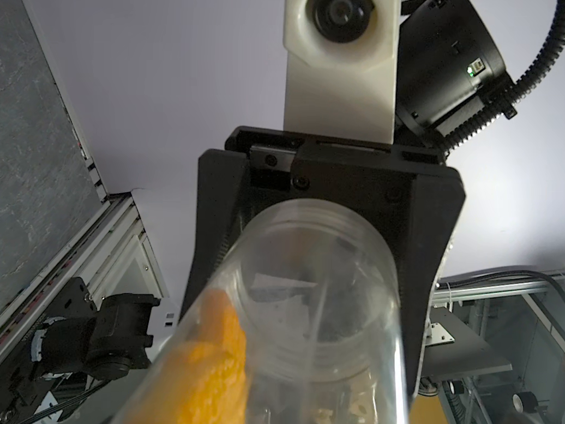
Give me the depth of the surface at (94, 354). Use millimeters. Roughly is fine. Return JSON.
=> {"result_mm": 427}
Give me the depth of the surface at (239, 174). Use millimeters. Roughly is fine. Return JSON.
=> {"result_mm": 125}
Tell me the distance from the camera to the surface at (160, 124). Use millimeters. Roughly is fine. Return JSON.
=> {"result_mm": 659}
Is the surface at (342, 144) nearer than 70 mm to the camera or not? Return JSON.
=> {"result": false}
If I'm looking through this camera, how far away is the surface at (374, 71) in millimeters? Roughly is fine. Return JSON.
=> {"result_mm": 122}
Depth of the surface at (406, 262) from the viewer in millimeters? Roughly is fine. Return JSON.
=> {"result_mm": 123}
